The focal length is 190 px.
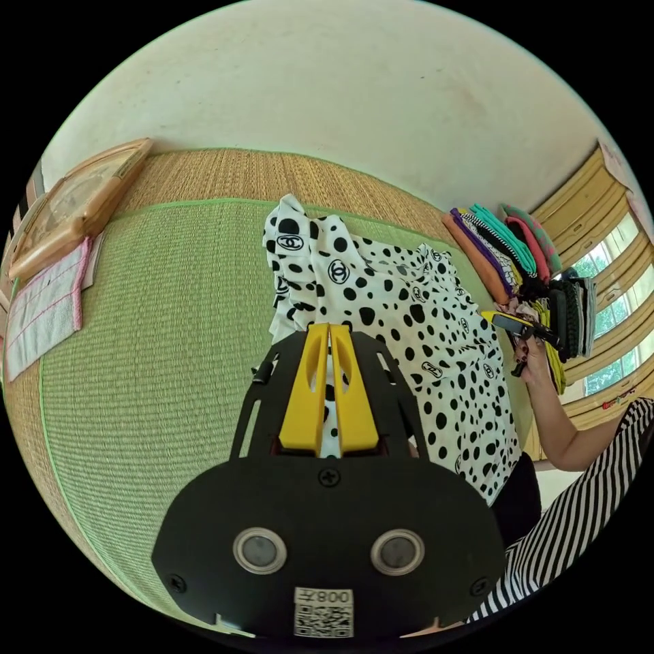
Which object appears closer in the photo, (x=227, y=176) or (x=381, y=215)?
(x=227, y=176)

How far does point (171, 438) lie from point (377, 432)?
250 millimetres

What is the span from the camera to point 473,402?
377mm

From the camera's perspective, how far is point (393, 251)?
1.457 ft

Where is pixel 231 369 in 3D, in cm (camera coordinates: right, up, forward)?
(-12.8, -5.0, 22.9)

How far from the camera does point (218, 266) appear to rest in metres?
0.265

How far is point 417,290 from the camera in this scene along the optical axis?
42.1cm

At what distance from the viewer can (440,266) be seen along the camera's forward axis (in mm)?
512

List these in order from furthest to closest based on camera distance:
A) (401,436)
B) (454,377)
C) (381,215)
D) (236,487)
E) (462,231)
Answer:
(462,231) → (381,215) → (454,377) → (401,436) → (236,487)

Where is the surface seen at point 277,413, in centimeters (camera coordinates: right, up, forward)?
(-2.1, -3.3, 7.1)

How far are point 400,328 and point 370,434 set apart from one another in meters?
0.328

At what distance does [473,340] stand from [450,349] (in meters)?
0.161

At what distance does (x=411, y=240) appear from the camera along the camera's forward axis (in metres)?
0.528

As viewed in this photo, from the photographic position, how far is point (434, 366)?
355 mm

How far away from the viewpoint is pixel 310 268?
311 mm

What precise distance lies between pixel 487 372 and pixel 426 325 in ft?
0.892

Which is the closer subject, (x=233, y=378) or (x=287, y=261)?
(x=233, y=378)

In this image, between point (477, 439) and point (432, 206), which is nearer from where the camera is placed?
point (477, 439)

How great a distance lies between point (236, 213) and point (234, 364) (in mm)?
291

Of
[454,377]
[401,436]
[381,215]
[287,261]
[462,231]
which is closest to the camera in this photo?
[401,436]

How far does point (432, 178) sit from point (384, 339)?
0.916 metres

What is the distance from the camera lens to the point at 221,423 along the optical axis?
0.201m

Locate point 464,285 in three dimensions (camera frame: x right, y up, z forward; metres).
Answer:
(0.494, 0.167, 0.585)
